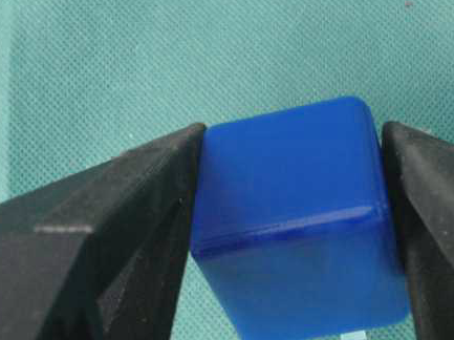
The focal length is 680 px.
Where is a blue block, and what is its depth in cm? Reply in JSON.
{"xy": [295, 216], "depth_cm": 12.9}
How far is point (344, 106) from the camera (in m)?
0.15
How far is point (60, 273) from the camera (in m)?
0.08
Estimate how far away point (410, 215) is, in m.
0.13
